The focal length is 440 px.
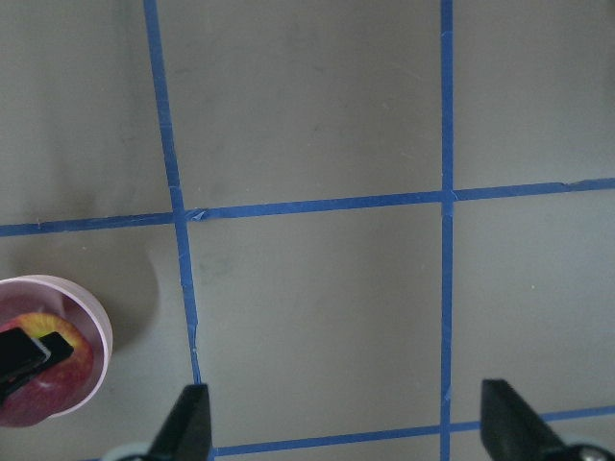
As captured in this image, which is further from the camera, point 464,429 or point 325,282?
point 464,429

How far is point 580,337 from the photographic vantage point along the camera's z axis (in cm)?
44.4

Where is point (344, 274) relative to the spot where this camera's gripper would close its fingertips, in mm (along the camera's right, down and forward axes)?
(18, -17, 250)

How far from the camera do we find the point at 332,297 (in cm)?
41.4

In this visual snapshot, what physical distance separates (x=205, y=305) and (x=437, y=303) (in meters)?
0.22

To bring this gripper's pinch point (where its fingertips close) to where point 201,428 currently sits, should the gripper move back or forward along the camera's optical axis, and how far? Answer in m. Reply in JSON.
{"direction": "back", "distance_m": 0.026}

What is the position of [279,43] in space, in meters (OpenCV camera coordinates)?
(-0.028, -0.151, 0.363)

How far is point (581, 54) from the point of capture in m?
0.38

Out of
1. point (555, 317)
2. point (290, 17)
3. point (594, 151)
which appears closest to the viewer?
point (290, 17)

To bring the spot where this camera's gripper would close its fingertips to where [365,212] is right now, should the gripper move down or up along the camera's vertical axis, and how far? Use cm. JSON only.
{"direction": "up", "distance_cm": 7.3}

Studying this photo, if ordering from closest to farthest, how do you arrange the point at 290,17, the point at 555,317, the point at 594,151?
1. the point at 290,17
2. the point at 594,151
3. the point at 555,317

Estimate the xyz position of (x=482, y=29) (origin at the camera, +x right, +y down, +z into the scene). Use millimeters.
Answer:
(142, -166, 371)

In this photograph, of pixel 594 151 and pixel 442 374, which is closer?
pixel 594 151

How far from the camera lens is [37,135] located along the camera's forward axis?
36.6 cm

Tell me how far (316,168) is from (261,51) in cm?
10.6

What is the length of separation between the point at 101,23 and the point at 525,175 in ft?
1.25

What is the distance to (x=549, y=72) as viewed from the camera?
15.07 inches

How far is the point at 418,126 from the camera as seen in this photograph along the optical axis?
385 millimetres

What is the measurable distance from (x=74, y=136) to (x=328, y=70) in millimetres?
218

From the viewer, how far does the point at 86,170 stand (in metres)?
0.38

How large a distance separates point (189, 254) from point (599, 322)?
1.326ft

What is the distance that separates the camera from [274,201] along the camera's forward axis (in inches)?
15.40

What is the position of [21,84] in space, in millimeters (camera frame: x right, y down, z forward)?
(-236, -115, 357)

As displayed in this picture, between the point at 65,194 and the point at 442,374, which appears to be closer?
the point at 65,194

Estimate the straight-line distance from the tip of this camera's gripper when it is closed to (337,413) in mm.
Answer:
310

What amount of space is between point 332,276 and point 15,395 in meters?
0.26

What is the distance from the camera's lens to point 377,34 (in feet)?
1.20
